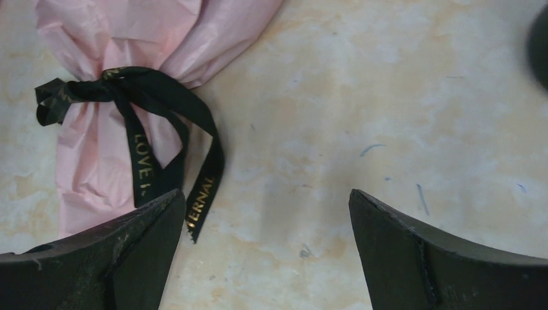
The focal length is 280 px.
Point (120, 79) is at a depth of 22.1 cm.
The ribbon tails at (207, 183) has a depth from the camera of 25.9 cm.
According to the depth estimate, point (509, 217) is 19.9 cm from the camera.
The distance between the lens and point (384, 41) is 23.7 cm.
